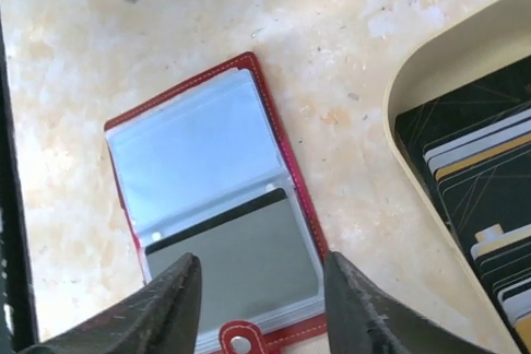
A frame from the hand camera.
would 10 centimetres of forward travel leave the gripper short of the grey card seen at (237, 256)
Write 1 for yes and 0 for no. 0
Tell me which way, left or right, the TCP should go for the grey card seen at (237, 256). Left
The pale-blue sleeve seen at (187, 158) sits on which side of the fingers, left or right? Left
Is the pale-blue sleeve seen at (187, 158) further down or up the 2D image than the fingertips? Up
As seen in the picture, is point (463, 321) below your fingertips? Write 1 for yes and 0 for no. 1
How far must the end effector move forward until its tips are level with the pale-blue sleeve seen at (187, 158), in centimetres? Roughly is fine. 11 centimetres
